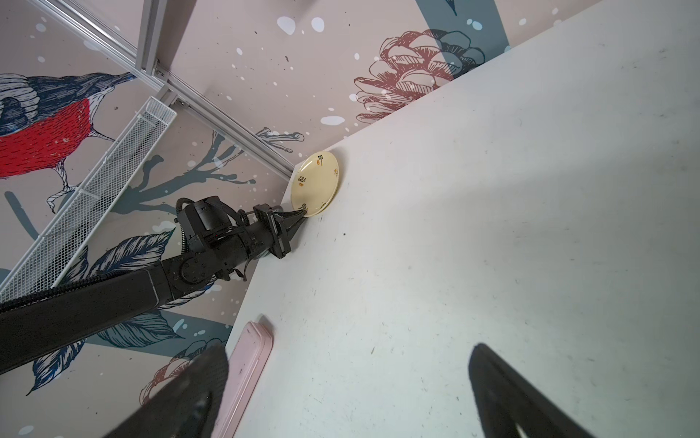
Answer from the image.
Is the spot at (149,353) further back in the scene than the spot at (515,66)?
Yes.
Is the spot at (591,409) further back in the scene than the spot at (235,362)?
No.
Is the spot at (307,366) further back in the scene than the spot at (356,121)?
No.
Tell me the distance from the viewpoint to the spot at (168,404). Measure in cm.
6.5
